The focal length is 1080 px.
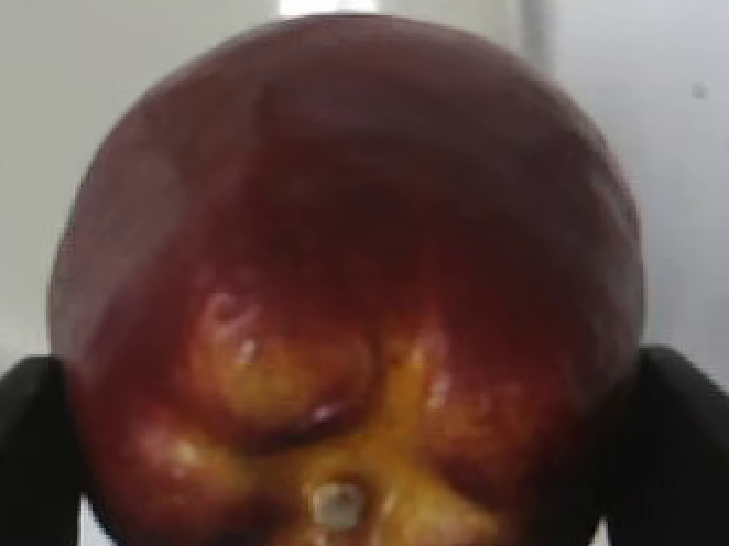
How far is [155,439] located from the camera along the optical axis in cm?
9.8

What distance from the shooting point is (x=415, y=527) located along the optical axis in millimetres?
100

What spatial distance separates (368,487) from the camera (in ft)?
0.33

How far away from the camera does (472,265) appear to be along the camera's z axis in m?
0.10

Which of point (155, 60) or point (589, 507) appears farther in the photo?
point (155, 60)

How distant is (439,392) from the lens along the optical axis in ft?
0.32

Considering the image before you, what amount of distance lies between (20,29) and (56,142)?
2.5 centimetres

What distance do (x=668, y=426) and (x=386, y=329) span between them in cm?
2.9

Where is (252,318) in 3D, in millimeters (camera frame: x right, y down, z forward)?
(-10, 4, 96)

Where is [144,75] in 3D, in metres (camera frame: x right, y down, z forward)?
(-0.047, -0.042, 0.229)

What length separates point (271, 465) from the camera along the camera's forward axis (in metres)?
0.10

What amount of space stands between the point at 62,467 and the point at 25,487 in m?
0.01

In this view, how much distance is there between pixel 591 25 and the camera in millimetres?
202

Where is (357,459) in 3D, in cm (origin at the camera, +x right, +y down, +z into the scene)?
(-0.1, 1.7, 10.0)

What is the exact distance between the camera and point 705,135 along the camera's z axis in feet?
0.66

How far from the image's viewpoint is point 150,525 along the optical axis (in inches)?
3.88

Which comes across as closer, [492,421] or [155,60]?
[492,421]

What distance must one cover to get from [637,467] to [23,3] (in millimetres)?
176
